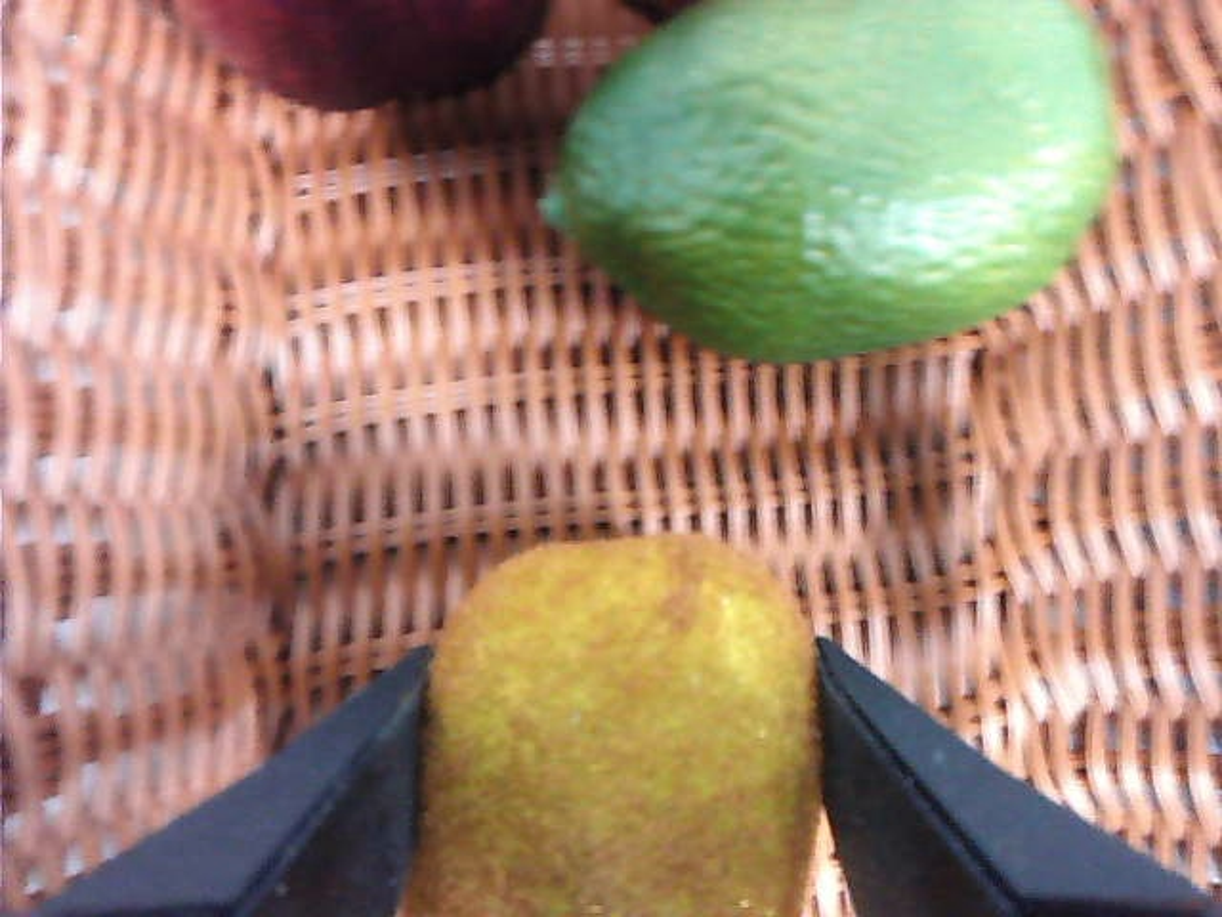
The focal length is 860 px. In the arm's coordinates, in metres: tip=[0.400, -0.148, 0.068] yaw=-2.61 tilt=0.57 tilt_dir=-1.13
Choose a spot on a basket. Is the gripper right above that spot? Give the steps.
Basket: pixel (230, 480)
Where the gripper would land: (632, 668)
Gap right in the image ≈ -0.066 m
Gap up in the image ≈ 0.030 m
Image right, in the arm's axes = (cos(yaw), sin(yaw)) = (cos(-2.61), sin(-2.61)) = (-0.862, -0.507)
Image up, in the arm's axes = (-sin(yaw), cos(yaw)) = (0.507, -0.862)
Move = gap right × image right + gap up × image up = -0.066 × (-0.862, -0.507) + 0.030 × (0.507, -0.862) = (0.072, 0.008) m
New position = tip + move = (0.400, -0.148) + (0.072, 0.008) = (0.472, -0.140) m
Length of the move = √(0.072² + 0.008²) = 0.072 m
Lined up (within 0.02 m)? 0.072 ≥ 0.02, so no
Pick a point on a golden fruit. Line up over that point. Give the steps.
Golden fruit: pixel (621, 734)
Where the gripper would land: (632, 668)
Gap right in the image ≈ -0.003 m
Gap up in the image ≈ -0.007 m
Image right, in the arm's axes = (cos(yaw), sin(yaw)) = (cos(-2.61), sin(-2.61)) = (-0.862, -0.507)
Image up, in the arm's axes = (-sin(yaw), cos(yaw)) = (0.507, -0.862)
Move = gap right × image right + gap up × image up = -0.003 × (-0.862, -0.507) + (-0.007) × (0.507, -0.862) = (-0.001, 0.008) m
New position = tip + move = (0.400, -0.148) + (-0.001, 0.008) = (0.399, -0.140) m
Length of the move = √((-0.001)² + 0.008²) = 0.008 m
Lined up to begin with (within 0.02 m)? 0.008 < 0.02, so yes
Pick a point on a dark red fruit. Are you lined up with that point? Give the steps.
Dark red fruit: pixel (361, 37)
Where the gripper would land: (632, 668)
Gap right in the image ≈ -0.039 m
Gap up in the image ≈ 0.089 m
Image right, in the arm's axes = (cos(yaw), sin(yaw)) = (cos(-2.61), sin(-2.61)) = (-0.862, -0.507)
Image up, in the arm's axes = (-sin(yaw), cos(yaw)) = (0.507, -0.862)
Move = gap right × image right + gap up × image up = -0.039 × (-0.862, -0.507) + 0.089 × (0.507, -0.862) = (0.079, -0.057) m
New position = tip + move = (0.400, -0.148) + (0.079, -0.057) = (0.479, -0.205) m
Length of the move = √(0.079² + (-0.057)²) = 0.097 m
Lined up (within 0.02 m)? 0.097 ≥ 0.02, so no
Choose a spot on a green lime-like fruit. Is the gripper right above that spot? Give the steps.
Green lime-like fruit: pixel (841, 174)
Where the gripper would land: (632, 668)
Gap right in the image ≈ 0.027 m
Gap up in the image ≈ 0.064 m
Image right, in the arm's axes = (cos(yaw), sin(yaw)) = (cos(-2.61), sin(-2.61)) = (-0.862, -0.507)
Image up, in the arm's axes = (-sin(yaw), cos(yaw)) = (0.507, -0.862)
Move = gap right × image right + gap up × image up = 0.027 × (-0.862, -0.507) + 0.064 × (0.507, -0.862) = (0.009, -0.069) m
New position = tip + move = (0.400, -0.148) + (0.009, -0.069) = (0.409, -0.217) m
Length of the move = √(0.009² + (-0.069)²) = 0.070 m
Lined up (within 0.02 m)? 0.070 ≥ 0.02, so no
